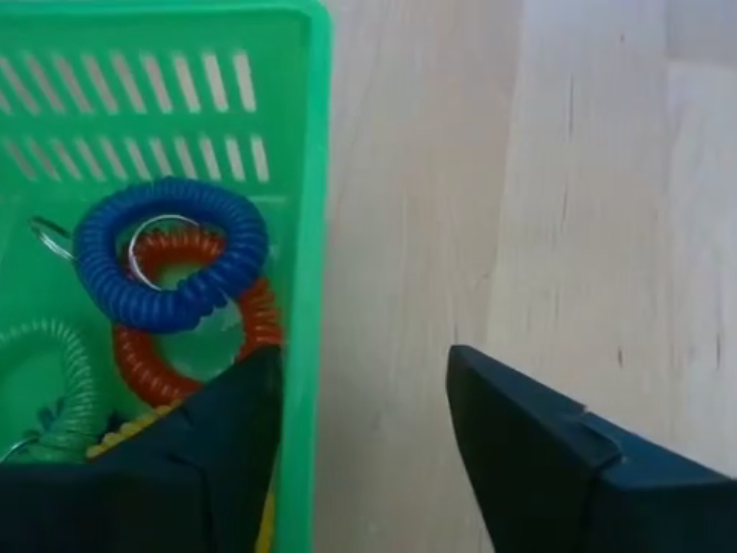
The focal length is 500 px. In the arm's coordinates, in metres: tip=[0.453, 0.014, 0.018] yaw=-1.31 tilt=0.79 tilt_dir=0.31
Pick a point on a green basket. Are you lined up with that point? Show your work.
Green basket: pixel (8, 108)
Spot straight below the gripper: (361, 390)
Error right in the picture: about -0.088 m
Error up in the picture: about 0.064 m
Picture right, in the arm's axes = (cos(yaw), sin(yaw)) = (cos(-1.31), sin(-1.31)) = (0.258, -0.966)
Picture up, in the arm's axes = (-sin(yaw), cos(yaw)) = (0.966, 0.258)
Move = error right * picture right + error up * picture up = -0.088 * (0.258, -0.966) + 0.064 * (0.966, 0.258) = (0.039, 0.102) m
Target = tip + move = (0.453, 0.014) + (0.039, 0.102) = (0.492, 0.116) m
Length of the move = sqrt(0.039^2 + 0.102^2) = 0.109 m
Lined up (within 0.02 m)? 0.109 >= 0.02, so no
